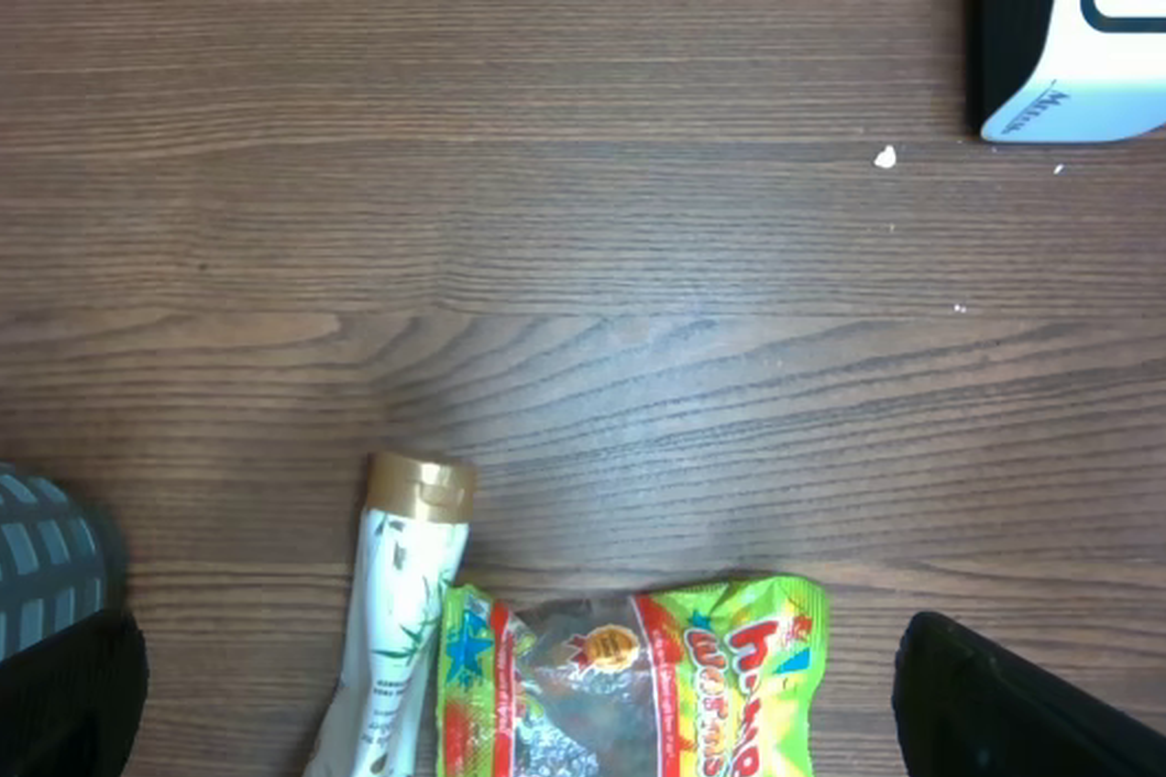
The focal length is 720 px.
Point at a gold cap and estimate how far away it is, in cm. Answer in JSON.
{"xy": [423, 485], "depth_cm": 30.3}
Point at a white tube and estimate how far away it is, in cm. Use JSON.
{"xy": [412, 535], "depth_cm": 29.9}
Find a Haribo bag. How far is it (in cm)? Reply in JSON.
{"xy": [619, 694], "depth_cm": 30.6}
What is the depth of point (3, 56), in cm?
36.2
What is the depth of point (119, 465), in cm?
34.9
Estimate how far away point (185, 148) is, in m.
0.360
